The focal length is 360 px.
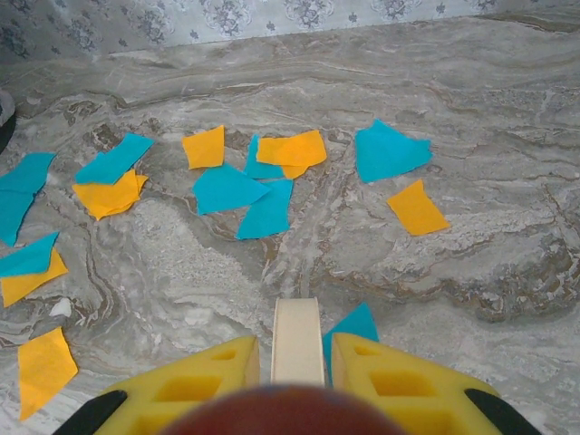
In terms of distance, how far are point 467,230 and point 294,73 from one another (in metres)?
0.292

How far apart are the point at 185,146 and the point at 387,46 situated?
29.3cm

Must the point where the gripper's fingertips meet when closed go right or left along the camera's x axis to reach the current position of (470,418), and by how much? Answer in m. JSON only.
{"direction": "right", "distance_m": 0.027}

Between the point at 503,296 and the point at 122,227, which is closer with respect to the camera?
the point at 503,296

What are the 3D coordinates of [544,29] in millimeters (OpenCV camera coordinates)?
(316, -236, 439)

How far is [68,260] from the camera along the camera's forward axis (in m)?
0.350

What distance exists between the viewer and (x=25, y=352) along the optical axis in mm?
304

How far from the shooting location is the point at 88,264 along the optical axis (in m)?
0.344

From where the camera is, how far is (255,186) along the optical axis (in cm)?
36.6

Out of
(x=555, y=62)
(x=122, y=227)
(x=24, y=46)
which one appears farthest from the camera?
(x=24, y=46)

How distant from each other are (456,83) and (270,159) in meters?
0.234

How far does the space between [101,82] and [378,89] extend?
39.4cm

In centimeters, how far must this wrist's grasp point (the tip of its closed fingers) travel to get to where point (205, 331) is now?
21.9

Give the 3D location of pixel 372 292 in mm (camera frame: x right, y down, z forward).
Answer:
(67, 61, 290)

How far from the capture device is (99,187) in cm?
39.6

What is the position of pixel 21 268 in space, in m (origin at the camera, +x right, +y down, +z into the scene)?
(-0.271, 0.051, 0.352)

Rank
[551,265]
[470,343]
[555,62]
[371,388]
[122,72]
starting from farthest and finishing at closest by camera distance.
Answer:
[122,72] > [555,62] > [551,265] > [470,343] > [371,388]

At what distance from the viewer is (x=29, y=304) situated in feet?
1.080

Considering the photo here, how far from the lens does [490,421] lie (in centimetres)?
5.3

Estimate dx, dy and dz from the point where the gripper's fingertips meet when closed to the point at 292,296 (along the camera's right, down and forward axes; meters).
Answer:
(0.000, 0.031, 0.204)

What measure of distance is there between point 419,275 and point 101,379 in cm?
27.2

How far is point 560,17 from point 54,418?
0.688 meters

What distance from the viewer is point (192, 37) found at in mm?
525

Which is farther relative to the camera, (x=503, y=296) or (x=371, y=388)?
(x=503, y=296)

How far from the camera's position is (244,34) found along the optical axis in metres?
0.518

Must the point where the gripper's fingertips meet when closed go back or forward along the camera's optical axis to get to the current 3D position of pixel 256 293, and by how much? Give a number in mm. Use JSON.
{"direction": "forward", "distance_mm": 211}

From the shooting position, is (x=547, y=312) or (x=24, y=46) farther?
(x=24, y=46)
